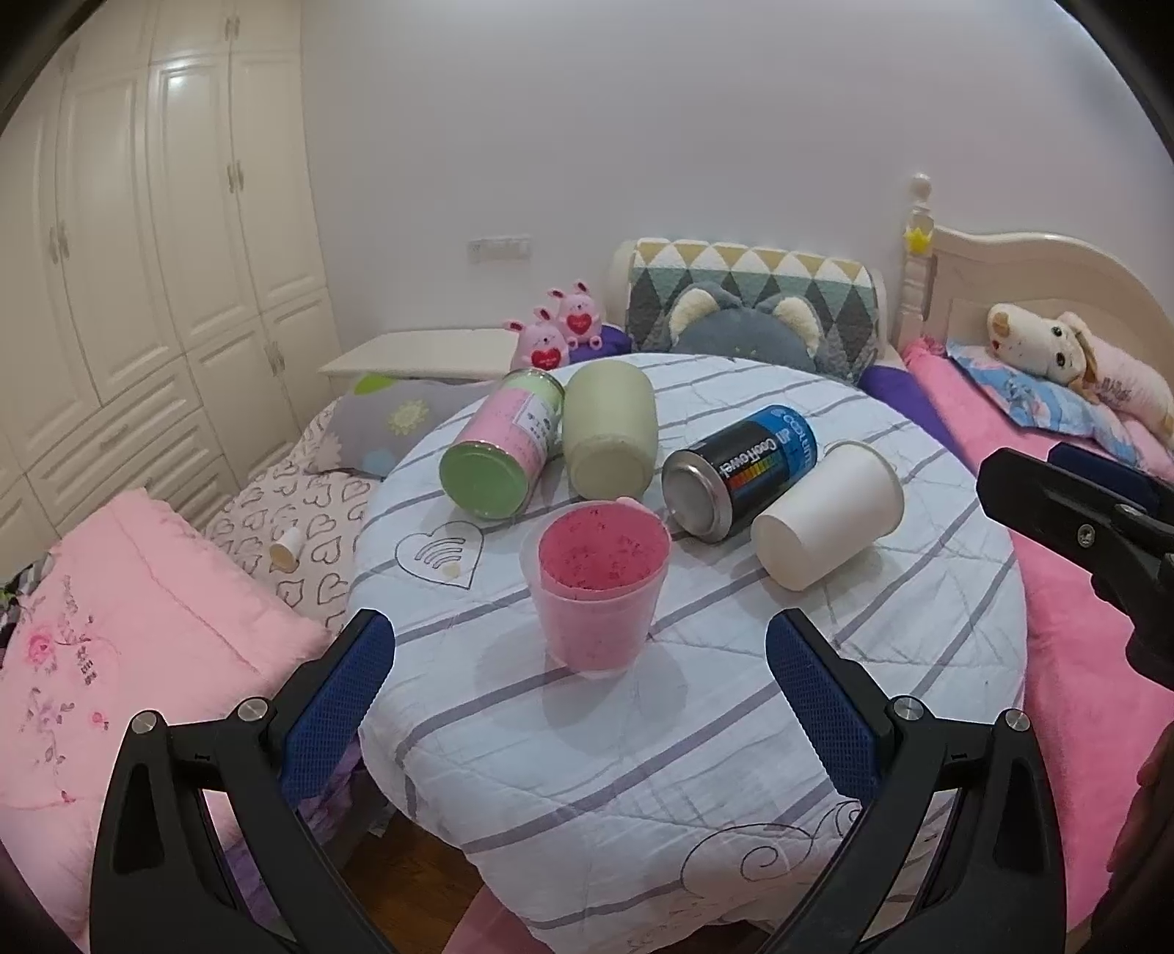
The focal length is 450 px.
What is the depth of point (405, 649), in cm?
23.3
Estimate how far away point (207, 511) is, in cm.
133.1
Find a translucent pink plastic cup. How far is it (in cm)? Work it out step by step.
Position in the image: (596, 564)
Opposite edges: (580, 504), (632, 662)
Apparent size = √((632 − 580)² + (662 − 504)²) = 166 px
Real size ≈ 8.6 cm
Depth = focal length × real size / apparent size = 450 × 8.6 / 166 = 23.3 cm
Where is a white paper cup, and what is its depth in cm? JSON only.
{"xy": [850, 501], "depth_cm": 23.0}
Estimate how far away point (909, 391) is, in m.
0.772
